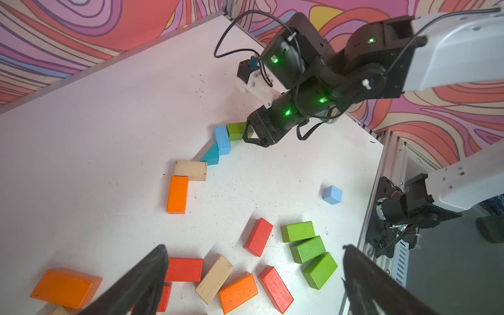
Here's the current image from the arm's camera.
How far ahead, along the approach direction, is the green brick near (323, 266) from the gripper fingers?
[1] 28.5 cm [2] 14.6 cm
2
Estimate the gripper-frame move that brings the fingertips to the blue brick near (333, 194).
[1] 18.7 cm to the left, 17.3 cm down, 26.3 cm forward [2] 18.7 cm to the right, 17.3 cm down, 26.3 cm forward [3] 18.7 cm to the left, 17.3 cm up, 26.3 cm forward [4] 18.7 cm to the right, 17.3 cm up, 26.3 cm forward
2
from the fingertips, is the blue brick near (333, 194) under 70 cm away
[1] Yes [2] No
1
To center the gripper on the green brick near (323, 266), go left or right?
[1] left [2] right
2
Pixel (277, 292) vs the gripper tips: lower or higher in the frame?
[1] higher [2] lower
2
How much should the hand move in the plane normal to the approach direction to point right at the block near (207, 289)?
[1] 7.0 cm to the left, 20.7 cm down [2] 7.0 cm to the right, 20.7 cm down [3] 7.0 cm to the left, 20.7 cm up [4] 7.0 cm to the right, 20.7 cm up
1
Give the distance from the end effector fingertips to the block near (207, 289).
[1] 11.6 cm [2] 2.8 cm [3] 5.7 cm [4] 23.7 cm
4
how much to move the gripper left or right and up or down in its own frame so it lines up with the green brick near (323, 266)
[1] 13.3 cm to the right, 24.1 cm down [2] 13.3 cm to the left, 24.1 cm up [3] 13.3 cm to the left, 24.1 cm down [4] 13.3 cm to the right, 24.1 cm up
1
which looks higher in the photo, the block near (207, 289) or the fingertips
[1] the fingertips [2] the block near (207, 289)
1
